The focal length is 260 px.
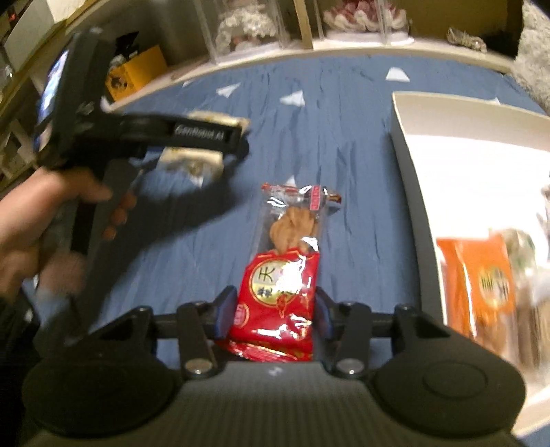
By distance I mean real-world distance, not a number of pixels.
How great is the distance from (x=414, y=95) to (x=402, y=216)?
0.394 feet

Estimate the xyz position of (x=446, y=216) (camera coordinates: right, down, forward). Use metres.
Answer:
(0.134, -0.013, 0.169)

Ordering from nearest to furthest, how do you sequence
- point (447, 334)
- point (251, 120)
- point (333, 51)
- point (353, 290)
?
1. point (447, 334)
2. point (353, 290)
3. point (251, 120)
4. point (333, 51)

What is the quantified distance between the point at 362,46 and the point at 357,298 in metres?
0.423

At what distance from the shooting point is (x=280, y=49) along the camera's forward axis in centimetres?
39.5

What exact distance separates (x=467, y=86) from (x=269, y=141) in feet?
1.015

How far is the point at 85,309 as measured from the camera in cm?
18.4

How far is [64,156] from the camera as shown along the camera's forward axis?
109 millimetres

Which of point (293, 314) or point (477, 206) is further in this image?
point (477, 206)

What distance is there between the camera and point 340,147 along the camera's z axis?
231mm

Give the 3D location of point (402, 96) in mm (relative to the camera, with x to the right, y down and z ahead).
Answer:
(117, -127, 192)

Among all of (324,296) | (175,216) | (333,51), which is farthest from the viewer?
(333,51)

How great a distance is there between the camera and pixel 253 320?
0.119 m

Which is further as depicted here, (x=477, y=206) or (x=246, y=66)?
(x=246, y=66)

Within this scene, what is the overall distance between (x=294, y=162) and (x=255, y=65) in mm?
286

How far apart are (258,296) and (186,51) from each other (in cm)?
78.9

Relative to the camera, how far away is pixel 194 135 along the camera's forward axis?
0.490 ft

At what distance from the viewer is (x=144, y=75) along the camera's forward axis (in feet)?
1.677

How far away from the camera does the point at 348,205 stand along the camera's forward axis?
19.6 centimetres

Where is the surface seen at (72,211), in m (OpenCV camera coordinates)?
(-0.143, -0.015, 0.137)

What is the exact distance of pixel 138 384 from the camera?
0.045 m

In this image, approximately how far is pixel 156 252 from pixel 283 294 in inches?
5.36

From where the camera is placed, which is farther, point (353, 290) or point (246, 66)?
point (246, 66)
